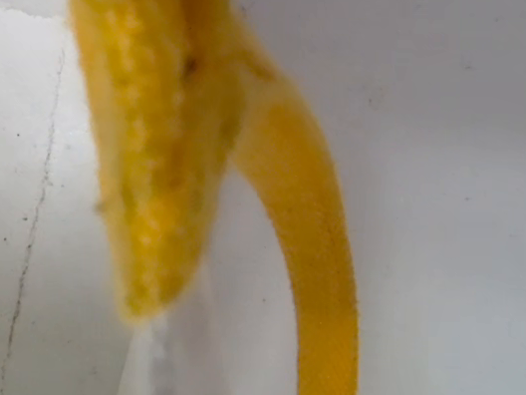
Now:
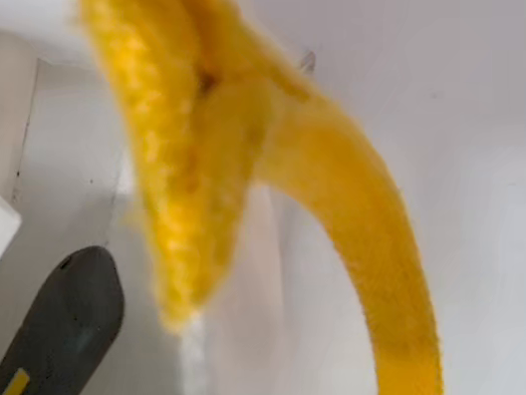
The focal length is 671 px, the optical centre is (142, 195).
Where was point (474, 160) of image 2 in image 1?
[504, 138]
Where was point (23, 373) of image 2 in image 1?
moved
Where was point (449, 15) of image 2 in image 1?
out of view
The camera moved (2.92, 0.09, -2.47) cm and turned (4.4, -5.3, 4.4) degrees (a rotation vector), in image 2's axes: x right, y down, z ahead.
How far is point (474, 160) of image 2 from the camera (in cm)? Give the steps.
In image 1: (504, 138)
Lens distortion: small
Corrected for the turn = (504, 138) rotated by (-4.4, 5.3, -4.4) degrees = (582, 156)
Parallax in x = 582 − 474 = 108 px
Pixels from centre = 582 − 142 = 440 px
Depth = (focal length × move right − pixels from centre × move ahead) / parallax = (671 × 2.92 − 440 × (-2.47)) / 108 = (1959.32 − (-1086.8)) / 108 = 3046.12 / 108 = 28.2 cm
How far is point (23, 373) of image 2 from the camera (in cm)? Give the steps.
In image 1: it moved, so can't triangulate
Depth by eye ≈ 24.6 cm
